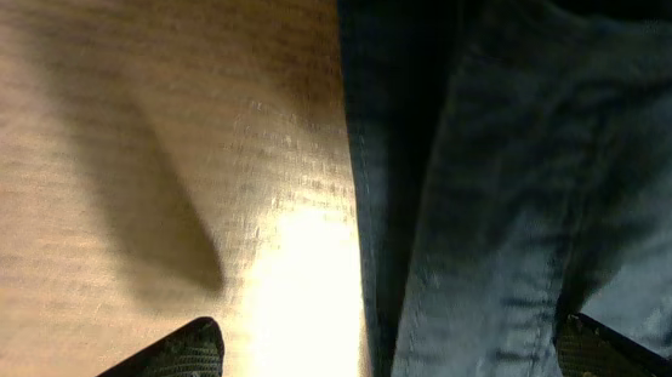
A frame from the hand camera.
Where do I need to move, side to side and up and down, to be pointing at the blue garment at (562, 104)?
1.7 inches right and 2.0 inches up, then it's aligned.
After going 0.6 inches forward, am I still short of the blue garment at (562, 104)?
yes
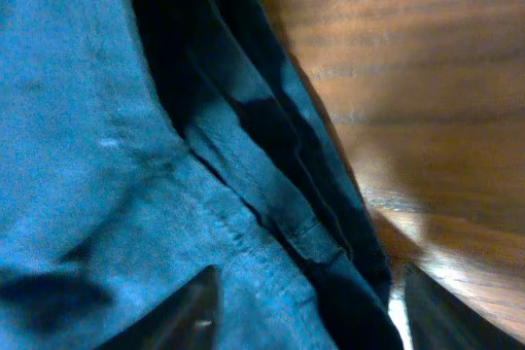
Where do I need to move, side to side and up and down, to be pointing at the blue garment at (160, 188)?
2.4 inches left and 0.5 inches up, then it's aligned.
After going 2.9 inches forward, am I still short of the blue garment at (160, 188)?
no
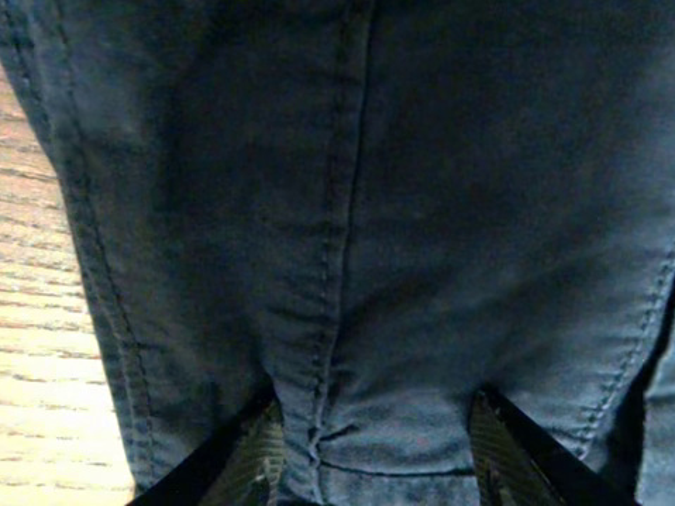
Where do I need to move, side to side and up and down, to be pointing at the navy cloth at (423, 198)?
0.4 inches right and 1.8 inches up, then it's aligned.
